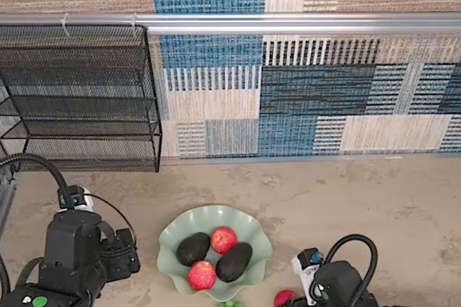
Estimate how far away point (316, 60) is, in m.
1.069
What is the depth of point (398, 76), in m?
1.106
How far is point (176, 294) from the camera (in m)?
0.937
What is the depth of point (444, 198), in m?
1.163
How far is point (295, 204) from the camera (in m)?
1.151
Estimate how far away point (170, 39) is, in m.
1.017
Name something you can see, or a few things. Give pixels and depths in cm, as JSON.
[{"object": "black wire mesh shelf", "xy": [57, 97], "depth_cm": 112.6}]
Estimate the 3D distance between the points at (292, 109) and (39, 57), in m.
0.573
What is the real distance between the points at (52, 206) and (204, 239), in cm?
38.3
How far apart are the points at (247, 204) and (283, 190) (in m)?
0.102
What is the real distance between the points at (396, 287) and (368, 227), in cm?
17.8
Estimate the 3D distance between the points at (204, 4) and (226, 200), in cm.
42.8
